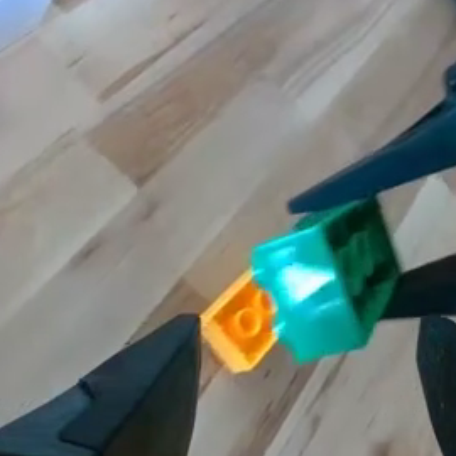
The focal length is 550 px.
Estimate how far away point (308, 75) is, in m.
0.357
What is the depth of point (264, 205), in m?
0.310
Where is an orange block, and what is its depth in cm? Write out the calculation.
Location: (238, 320)
Endpoints: (216, 298), (269, 351)
Size in pixels = √((269 − 216)² + (351 − 298)²) = 75 px
True size ≈ 3.6 cm
Distance = focal length × true size / size in pixels = 550 × 3.6 / 75 = 26.4 cm
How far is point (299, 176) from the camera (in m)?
0.329
